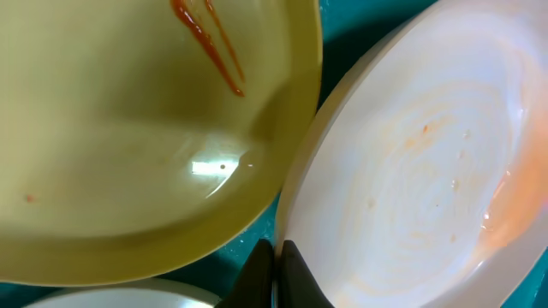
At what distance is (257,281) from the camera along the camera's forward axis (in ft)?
0.213

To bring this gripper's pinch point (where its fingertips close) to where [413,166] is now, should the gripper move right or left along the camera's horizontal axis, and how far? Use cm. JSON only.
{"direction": "right", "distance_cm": 6.5}

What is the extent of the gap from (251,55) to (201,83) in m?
0.025

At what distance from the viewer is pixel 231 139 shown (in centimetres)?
13.2

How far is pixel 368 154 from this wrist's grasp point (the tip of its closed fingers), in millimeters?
57

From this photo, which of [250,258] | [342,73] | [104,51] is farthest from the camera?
[342,73]

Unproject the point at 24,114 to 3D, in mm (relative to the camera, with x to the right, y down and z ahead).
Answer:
(-102, -16, 111)

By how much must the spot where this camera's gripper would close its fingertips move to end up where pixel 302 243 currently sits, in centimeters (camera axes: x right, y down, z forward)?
(1.2, 0.2, 1.5)

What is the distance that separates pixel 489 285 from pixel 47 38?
0.264 metres

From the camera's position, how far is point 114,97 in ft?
0.381

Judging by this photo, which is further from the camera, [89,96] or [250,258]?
[89,96]

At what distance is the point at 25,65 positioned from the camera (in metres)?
0.105

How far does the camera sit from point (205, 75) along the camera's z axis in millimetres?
122

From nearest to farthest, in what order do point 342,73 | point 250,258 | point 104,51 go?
1. point 250,258
2. point 104,51
3. point 342,73

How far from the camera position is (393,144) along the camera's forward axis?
0.396ft

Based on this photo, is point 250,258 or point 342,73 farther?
point 342,73

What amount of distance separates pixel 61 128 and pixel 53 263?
0.063 metres

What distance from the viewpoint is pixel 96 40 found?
108mm

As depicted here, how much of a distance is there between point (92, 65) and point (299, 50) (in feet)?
0.281

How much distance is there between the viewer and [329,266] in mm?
122

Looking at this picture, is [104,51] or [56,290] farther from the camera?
[56,290]

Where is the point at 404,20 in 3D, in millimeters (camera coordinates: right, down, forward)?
(60, -62, 128)

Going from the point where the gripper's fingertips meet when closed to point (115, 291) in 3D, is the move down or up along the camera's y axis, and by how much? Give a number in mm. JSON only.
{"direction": "down", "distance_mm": 33}

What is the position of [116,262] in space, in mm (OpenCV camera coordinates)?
(-77, 52, 133)

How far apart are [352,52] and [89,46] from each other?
0.111m

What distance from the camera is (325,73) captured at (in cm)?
13.1

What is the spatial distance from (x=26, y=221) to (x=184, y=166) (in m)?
0.076
